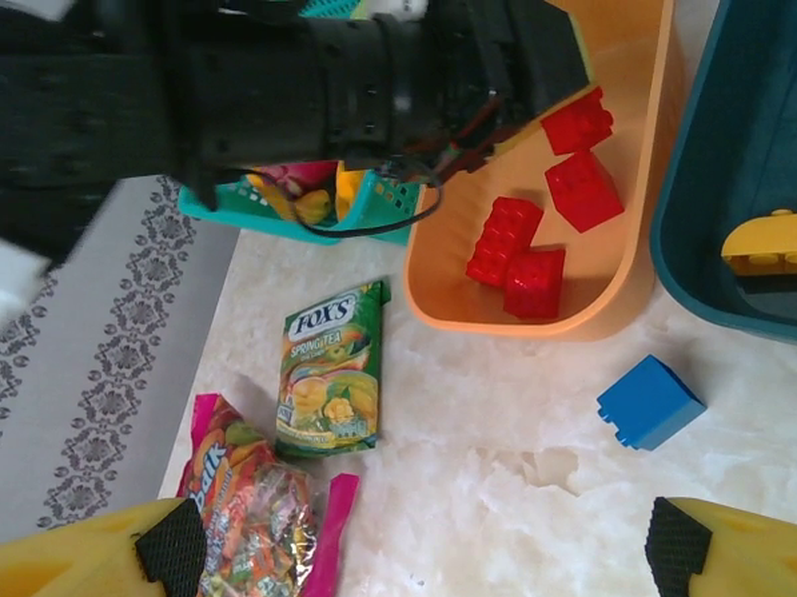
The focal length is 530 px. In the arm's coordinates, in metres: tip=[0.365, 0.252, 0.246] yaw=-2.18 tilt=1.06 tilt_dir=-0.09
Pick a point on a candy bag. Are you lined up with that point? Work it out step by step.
Candy bag: pixel (327, 410)
Where the gripper would land if lowered straight down: (739, 540)
Gap right in the image: about -0.284 m
Gap up in the image: about 0.108 m
Image right, in the arm's axes = (cos(yaw), sin(yaw)) = (cos(-2.18), sin(-2.18)) = (-0.572, -0.820)
Image up, in the arm's axes = (-sin(yaw), cos(yaw)) = (0.820, -0.572)
Move = gap right * image right + gap up * image up = -0.284 * (-0.572, -0.820) + 0.108 * (0.820, -0.572) = (0.251, 0.171) m
Target = tip + move = (0.365, 0.252) + (0.251, 0.171) = (0.616, 0.423) m
Length of the move = sqrt(0.251^2 + 0.171^2) = 0.304 m
Lined up (within 0.02 m)? 0.304 >= 0.02, so no
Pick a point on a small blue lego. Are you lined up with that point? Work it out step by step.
Small blue lego: pixel (648, 404)
Where the gripper would land if lowered straight down: (739, 540)
Gap right in the image: about -0.021 m
Gap up in the image: about 0.066 m
Image right, in the arm's axes = (cos(yaw), sin(yaw)) = (cos(-2.18), sin(-2.18)) = (-0.572, -0.820)
Image up, in the arm's axes = (-sin(yaw), cos(yaw)) = (0.820, -0.572)
Move = gap right * image right + gap up * image up = -0.021 * (-0.572, -0.820) + 0.066 * (0.820, -0.572) = (0.066, -0.021) m
Target = tip + move = (0.365, 0.252) + (0.066, -0.021) = (0.431, 0.231) m
Length of the move = sqrt(0.066^2 + (-0.021)^2) = 0.069 m
Lined up (within 0.02 m)? 0.069 >= 0.02, so no
